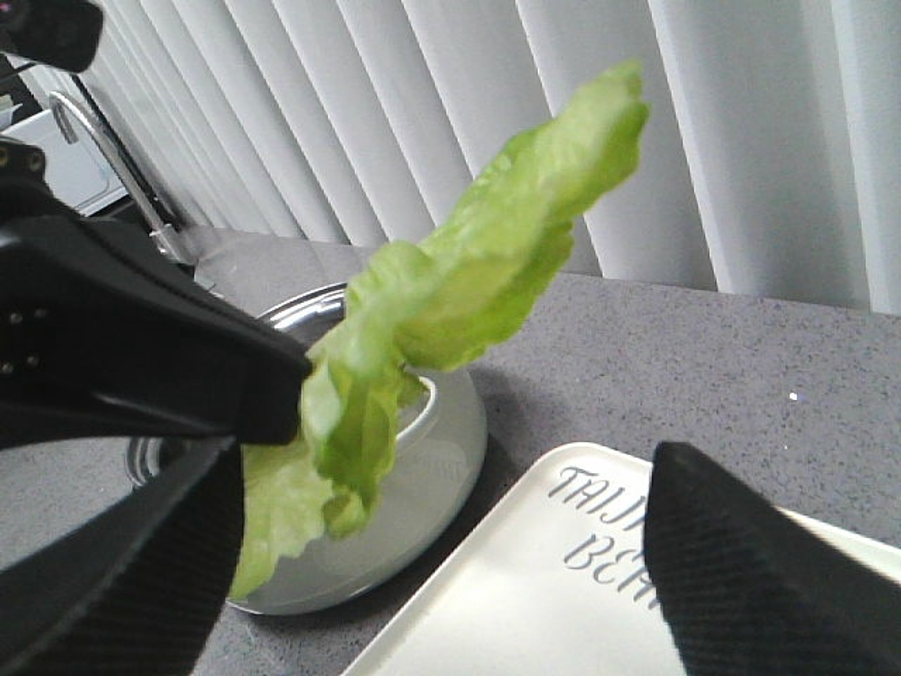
Q: How far must the end effector move forward until its tips are level with the tray?
A: ~23.0 cm.
Q: How far does the tray sit to either side of the jaws?
A: 5.9 cm to the right.
Q: Looking at the wrist feed, should the fingers be moved up or down to point at the tray?
A: Down.
